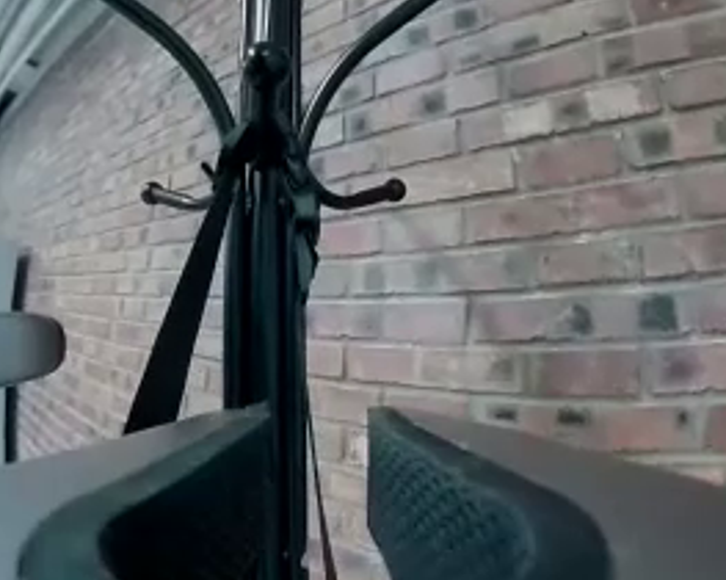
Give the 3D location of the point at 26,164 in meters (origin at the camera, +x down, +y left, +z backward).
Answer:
(-0.578, 1.725, -1.656)

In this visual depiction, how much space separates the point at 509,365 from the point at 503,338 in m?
0.032

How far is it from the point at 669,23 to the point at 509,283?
36.5 centimetres

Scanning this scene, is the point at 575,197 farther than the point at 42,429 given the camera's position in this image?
No

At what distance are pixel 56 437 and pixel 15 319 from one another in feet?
4.584

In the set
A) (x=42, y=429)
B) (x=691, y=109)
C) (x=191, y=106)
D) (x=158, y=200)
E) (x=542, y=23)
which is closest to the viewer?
(x=158, y=200)

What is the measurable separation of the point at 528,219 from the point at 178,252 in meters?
0.678

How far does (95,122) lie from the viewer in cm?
116.8

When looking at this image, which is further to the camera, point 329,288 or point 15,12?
point 15,12

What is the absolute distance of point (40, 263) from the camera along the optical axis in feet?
4.374

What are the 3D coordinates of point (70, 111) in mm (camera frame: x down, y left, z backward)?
(-694, 1205, -1348)

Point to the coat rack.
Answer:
(282,42)

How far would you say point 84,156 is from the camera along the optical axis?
46.74 inches

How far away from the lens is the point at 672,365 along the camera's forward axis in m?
0.388

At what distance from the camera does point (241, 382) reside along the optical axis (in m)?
0.244

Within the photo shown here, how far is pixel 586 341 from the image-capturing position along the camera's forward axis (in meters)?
0.434

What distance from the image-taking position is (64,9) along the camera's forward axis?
123.3 centimetres

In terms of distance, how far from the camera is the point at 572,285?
44.3 centimetres
